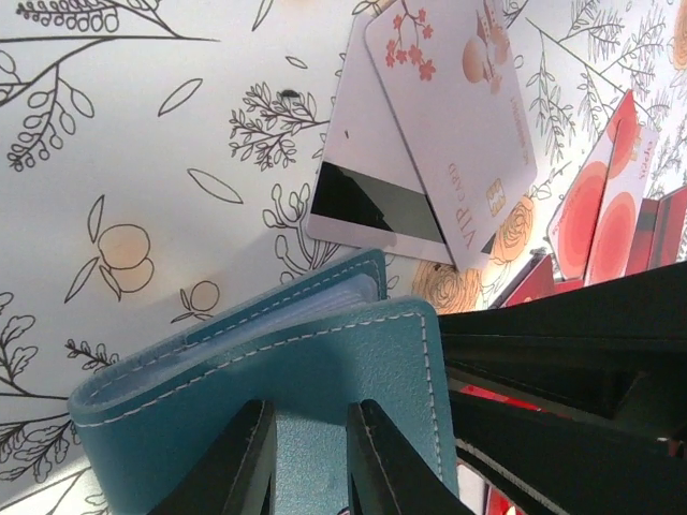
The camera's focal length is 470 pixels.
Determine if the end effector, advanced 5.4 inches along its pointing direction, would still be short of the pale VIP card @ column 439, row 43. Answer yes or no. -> No.
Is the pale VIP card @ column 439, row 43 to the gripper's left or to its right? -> right
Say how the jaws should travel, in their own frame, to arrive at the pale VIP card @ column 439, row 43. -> Right by 1.3 inches / up by 2.8 inches / forward by 2.6 inches.
